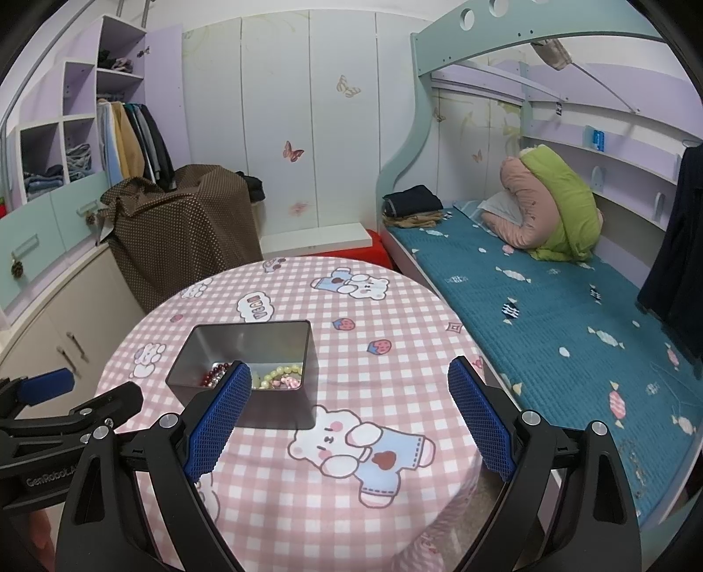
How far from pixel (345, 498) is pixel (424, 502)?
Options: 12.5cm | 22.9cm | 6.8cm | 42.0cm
6.8cm

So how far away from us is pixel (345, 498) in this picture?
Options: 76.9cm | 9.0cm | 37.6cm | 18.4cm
18.4cm

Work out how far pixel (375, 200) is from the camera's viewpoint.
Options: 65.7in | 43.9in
65.7in

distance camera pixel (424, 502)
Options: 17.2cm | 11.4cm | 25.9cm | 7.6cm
17.2cm

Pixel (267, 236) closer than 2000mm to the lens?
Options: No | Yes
Yes

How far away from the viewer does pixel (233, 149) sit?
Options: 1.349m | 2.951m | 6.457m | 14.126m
1.349m

